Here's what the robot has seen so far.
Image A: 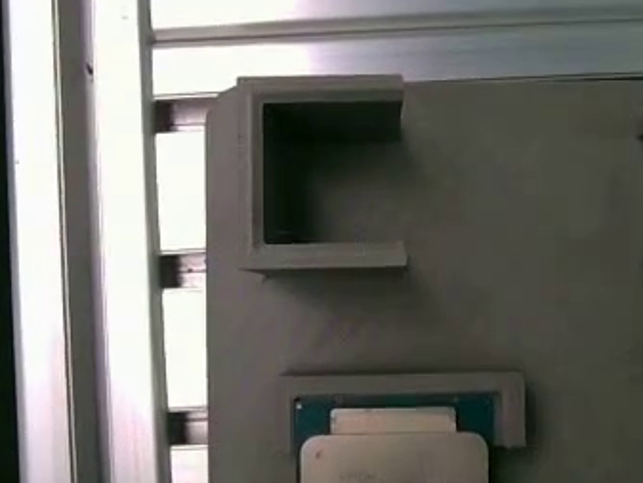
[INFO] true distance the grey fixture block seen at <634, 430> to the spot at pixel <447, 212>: 7.1 centimetres.
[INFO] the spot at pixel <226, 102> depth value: 19.3 centimetres.
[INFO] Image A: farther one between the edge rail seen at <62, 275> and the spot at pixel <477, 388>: The edge rail seen at <62, 275>.
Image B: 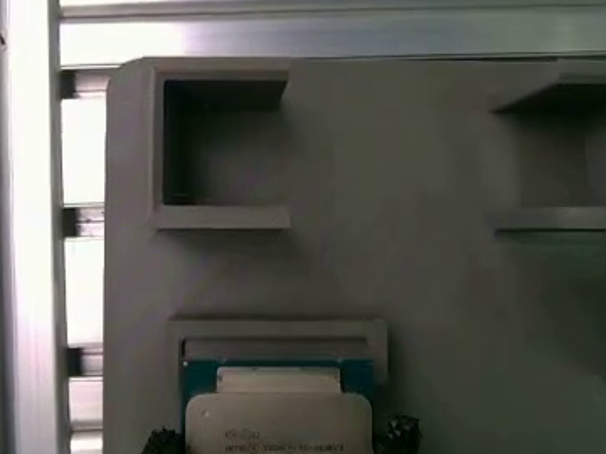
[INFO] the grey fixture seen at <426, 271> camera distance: 19.1 centimetres.
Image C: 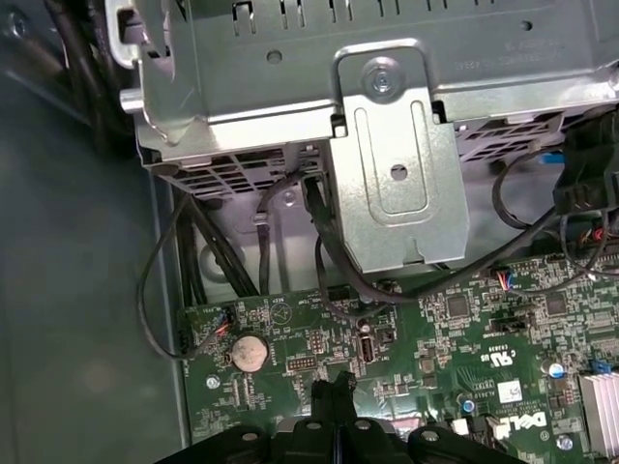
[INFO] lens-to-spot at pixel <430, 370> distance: 22.1 centimetres.
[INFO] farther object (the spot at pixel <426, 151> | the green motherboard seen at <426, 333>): The green motherboard seen at <426, 333>.
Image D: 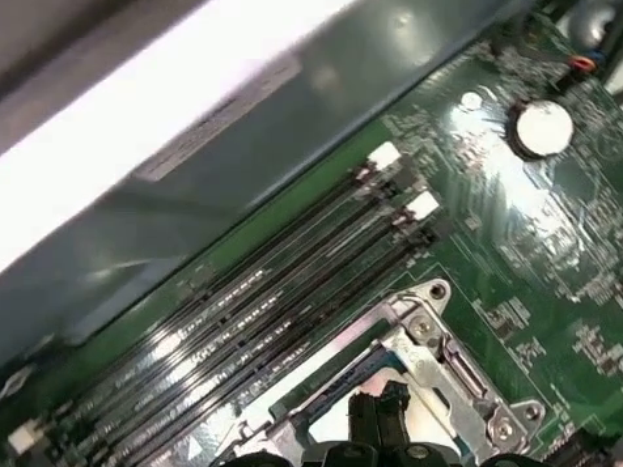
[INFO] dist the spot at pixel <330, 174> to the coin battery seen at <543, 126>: 7.8 centimetres.
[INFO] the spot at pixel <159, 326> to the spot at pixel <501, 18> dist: 16.6 centimetres.
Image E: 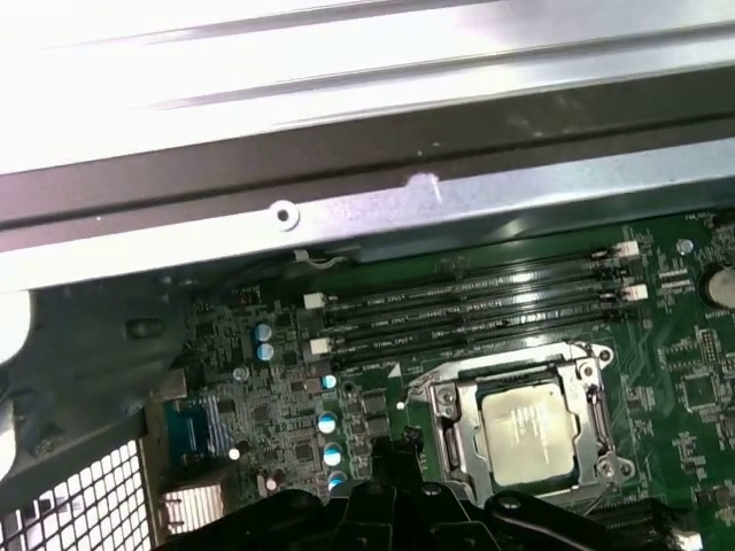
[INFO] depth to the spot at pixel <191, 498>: 18.5 centimetres.
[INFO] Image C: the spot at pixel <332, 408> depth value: 12.5 centimetres.
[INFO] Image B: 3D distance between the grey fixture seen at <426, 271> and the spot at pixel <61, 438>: 11.3 centimetres.
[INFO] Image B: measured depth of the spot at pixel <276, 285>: 18.7 centimetres.
